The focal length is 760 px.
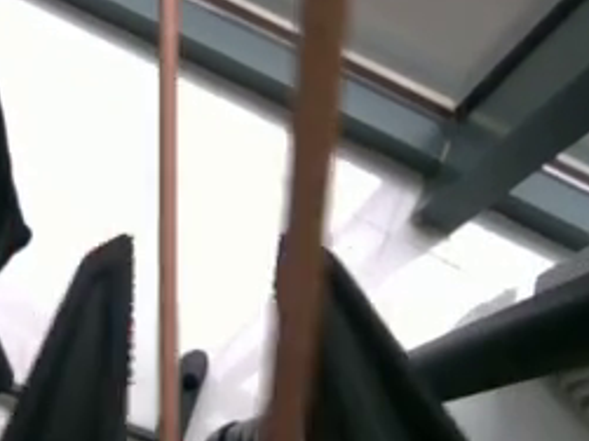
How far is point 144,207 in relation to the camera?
43.61 inches

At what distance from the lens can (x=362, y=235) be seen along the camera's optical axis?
1202 mm

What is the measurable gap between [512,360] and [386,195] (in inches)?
39.98

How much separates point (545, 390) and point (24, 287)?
80.0 centimetres

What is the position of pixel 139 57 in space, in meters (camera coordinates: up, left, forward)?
(0.255, 0.242, 1.184)

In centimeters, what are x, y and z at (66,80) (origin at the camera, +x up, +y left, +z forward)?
(21.4, 34.3, 112.8)

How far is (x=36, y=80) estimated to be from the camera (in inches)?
43.77

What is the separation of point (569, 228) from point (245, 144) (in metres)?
0.515

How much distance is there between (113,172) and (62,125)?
0.105 meters

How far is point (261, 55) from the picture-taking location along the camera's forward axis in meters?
1.200

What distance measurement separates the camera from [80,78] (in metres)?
1.136

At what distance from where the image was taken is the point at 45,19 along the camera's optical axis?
1150 mm

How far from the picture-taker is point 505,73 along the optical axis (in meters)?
1.164

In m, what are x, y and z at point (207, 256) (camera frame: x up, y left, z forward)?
(-0.053, 0.127, 1.110)

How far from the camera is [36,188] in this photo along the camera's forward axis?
3.481 feet

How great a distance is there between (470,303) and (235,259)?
369 mm

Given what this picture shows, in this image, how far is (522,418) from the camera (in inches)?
47.24

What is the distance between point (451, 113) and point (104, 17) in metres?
0.565
